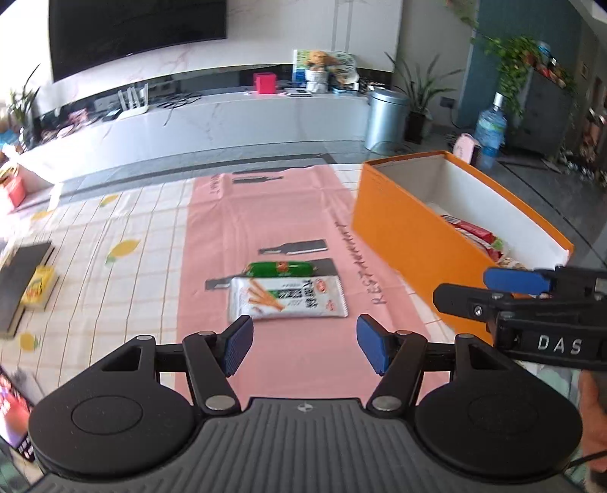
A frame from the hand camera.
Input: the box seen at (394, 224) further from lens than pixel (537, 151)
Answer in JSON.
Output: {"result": false}
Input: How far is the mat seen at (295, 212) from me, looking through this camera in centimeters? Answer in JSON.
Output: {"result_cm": 46}
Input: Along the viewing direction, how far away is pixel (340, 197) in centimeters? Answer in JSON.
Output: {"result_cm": 50}
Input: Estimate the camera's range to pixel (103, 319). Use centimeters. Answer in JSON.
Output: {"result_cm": 29}
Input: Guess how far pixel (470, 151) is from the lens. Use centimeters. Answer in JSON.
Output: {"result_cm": 151}
